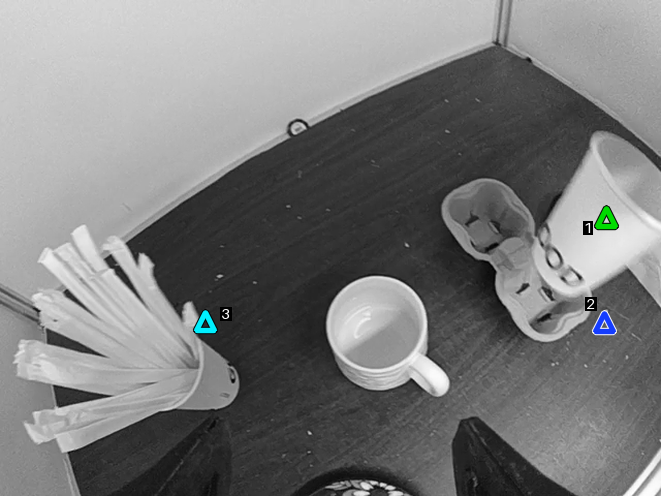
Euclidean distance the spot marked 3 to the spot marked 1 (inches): 17.3
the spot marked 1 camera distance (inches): 6.9
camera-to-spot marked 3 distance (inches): 16.7
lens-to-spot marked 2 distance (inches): 13.2
